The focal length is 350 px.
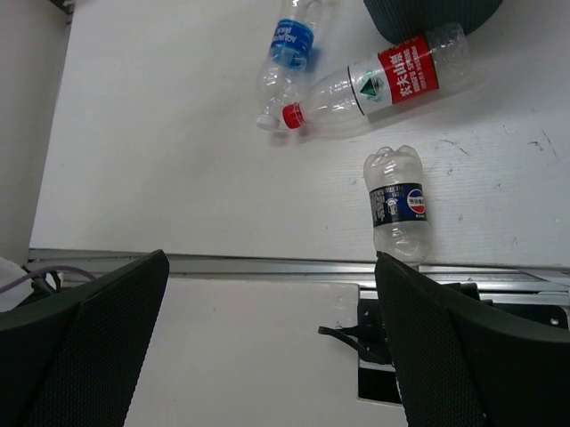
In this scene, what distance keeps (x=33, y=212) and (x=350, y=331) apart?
2.810 ft

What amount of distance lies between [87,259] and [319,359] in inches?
20.13

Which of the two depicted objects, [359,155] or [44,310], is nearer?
[44,310]

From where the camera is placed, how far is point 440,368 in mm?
86

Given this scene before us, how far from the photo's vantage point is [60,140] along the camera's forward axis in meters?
0.811

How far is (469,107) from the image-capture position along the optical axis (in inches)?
15.66

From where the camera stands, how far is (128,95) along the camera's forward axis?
714mm

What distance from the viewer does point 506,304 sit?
34.9cm

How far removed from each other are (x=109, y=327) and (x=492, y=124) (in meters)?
0.422

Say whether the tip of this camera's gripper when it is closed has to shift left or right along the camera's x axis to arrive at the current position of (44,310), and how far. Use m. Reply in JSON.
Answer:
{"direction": "left", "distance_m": 0.052}

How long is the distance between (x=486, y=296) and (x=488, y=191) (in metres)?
0.112

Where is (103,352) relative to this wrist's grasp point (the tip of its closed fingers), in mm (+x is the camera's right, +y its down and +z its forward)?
(-45, 21, -52)

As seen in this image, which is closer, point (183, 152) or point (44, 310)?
point (44, 310)

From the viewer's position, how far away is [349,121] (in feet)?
1.534

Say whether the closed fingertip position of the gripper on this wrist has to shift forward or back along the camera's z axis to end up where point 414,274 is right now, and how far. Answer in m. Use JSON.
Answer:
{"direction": "back", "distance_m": 0.036}

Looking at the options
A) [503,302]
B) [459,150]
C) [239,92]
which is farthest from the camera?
[239,92]

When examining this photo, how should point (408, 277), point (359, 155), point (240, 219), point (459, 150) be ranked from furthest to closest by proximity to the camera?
point (240, 219), point (359, 155), point (459, 150), point (408, 277)

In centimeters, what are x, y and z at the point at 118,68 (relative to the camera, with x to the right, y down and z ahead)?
(-36.4, -32.7, 75.1)

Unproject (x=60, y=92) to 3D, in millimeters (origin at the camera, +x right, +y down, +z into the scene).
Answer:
(-557, -314, 853)

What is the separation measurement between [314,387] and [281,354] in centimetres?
5.7

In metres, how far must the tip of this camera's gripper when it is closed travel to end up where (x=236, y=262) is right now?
0.375

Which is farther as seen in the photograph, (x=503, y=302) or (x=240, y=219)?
(x=240, y=219)

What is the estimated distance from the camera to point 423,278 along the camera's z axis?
0.110m

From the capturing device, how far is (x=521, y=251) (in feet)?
1.150

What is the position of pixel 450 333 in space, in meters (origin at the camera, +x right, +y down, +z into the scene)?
(0.039, 0.027, 0.081)

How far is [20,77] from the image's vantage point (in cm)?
85.6

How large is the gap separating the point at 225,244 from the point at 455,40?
38.8 centimetres
